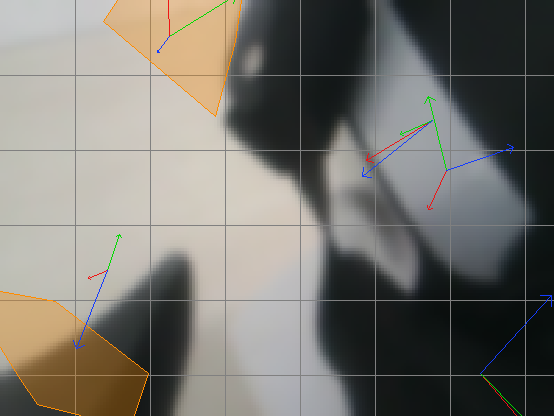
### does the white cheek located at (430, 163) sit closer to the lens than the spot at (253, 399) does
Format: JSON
{"estimate": true}

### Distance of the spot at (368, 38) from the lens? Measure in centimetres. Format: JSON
{"estimate_cm": 10.4}

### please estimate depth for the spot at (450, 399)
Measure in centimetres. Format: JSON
{"estimate_cm": 6.1}

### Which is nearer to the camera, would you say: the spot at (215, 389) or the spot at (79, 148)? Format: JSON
{"estimate": "spot at (215, 389)"}

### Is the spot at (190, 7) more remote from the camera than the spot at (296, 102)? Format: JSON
{"estimate": true}

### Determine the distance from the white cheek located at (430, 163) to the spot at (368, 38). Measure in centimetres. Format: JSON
{"estimate_cm": 3.1}

